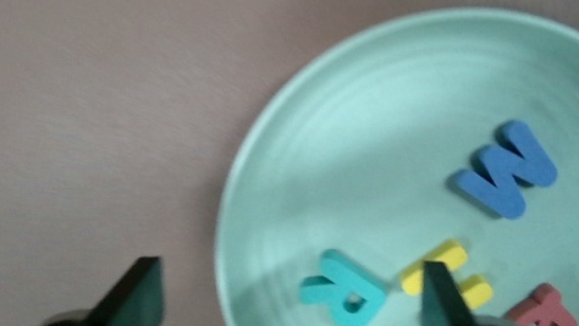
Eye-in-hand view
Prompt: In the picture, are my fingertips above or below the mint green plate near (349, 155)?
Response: below

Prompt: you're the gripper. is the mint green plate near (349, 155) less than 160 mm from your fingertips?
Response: yes

